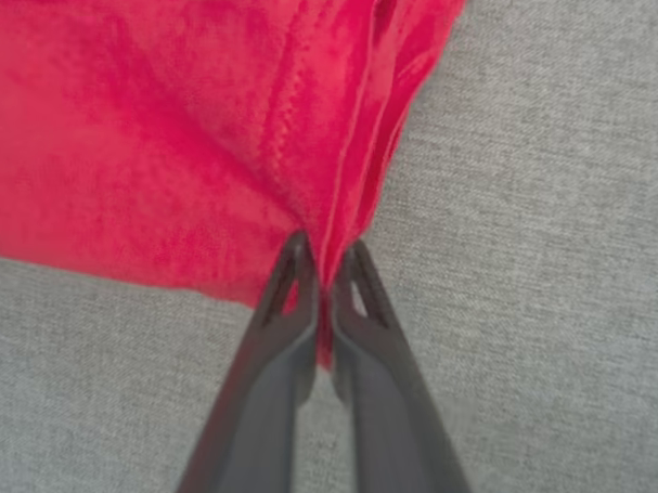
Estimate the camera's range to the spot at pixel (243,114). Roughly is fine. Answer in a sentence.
The spot at pixel (243,114) sits about 13 centimetres away.

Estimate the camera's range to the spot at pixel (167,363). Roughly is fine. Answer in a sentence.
The spot at pixel (167,363) sits about 16 centimetres away.

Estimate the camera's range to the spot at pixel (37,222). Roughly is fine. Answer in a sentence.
The spot at pixel (37,222) sits about 15 centimetres away.

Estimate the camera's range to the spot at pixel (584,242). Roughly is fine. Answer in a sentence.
The spot at pixel (584,242) sits about 15 centimetres away.

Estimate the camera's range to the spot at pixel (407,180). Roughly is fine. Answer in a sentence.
The spot at pixel (407,180) sits about 15 centimetres away.

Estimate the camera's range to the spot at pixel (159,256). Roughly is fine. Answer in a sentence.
The spot at pixel (159,256) sits about 15 centimetres away.

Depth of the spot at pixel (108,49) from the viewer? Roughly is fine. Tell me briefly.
Roughly 15 centimetres from the viewpoint.

